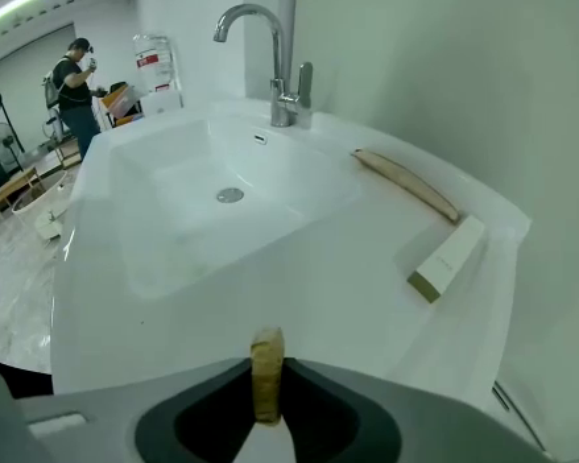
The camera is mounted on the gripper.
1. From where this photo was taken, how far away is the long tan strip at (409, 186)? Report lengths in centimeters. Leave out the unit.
28.6
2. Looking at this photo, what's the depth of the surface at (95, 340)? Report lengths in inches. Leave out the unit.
3.7
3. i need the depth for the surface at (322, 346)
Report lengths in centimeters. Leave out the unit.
11.7
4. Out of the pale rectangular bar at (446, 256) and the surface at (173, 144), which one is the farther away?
surface at (173, 144)
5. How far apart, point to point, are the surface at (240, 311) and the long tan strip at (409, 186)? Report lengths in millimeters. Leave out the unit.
295
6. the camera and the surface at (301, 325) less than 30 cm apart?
Yes
